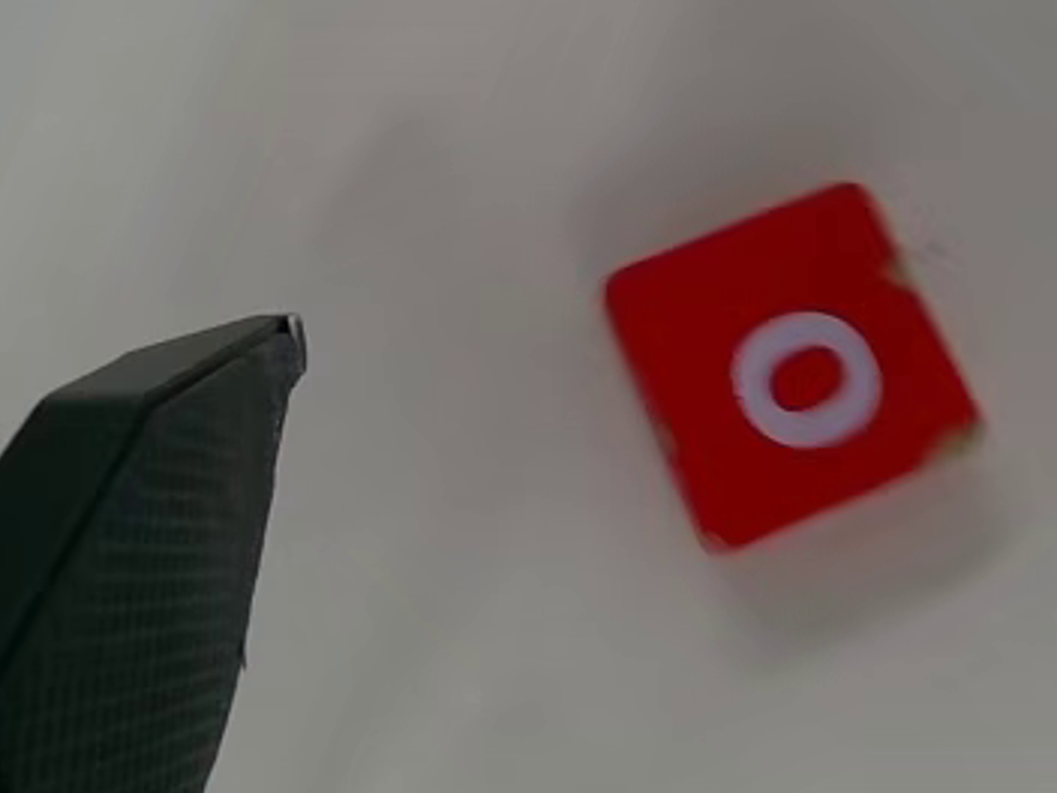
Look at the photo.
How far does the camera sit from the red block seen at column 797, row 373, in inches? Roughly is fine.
Looks like 5 in.
